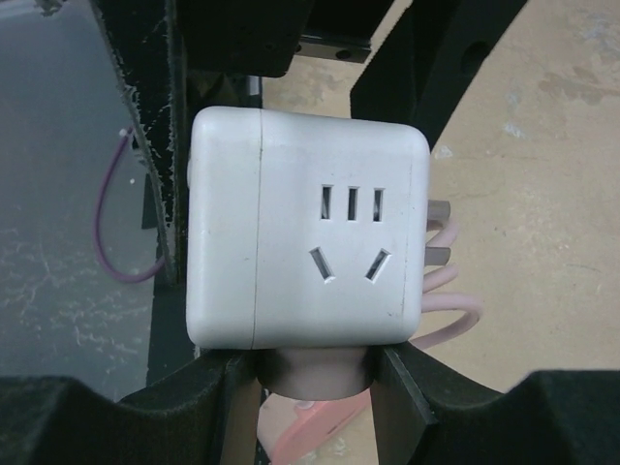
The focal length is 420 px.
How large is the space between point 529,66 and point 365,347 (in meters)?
0.426

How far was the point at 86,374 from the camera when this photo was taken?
0.387m

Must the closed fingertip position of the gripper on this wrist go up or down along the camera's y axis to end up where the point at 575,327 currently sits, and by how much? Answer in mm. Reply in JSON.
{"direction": "down", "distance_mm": 48}

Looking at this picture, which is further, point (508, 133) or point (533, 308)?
point (508, 133)

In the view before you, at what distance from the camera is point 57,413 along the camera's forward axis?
0.112 feet

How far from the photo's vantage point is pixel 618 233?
34.5cm

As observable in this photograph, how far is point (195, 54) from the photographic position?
5.35 inches

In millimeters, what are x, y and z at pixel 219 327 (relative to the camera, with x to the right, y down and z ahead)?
(-20, 21, 94)

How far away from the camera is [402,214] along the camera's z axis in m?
0.101

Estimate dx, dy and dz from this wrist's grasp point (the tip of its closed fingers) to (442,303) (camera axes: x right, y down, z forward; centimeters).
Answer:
(5.1, 0.0, 1.9)

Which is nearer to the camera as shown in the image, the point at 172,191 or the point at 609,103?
the point at 172,191

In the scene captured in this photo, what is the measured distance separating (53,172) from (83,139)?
0.169 feet

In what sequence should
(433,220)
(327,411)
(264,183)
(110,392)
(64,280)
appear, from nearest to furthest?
(264,183), (433,220), (327,411), (110,392), (64,280)

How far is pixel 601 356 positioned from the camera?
31.4 cm

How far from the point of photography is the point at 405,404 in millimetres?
76

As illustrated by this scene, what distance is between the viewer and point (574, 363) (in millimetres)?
316

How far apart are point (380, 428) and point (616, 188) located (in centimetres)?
36.8

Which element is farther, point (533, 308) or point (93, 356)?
point (93, 356)

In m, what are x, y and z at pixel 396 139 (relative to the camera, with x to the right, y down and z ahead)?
(0.021, -0.022, 0.101)

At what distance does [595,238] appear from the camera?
13.67 inches

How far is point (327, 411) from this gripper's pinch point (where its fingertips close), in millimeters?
214

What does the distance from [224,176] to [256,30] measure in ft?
0.207

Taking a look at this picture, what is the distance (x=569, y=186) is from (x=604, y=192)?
0.028m

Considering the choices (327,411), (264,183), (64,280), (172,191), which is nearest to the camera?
(264,183)

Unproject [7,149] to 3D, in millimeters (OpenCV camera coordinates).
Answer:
(-368, -101, 517)

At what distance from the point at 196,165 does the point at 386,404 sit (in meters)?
0.069

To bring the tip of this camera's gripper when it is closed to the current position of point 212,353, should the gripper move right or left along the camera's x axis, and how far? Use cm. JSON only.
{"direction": "left", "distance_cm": 2.6}
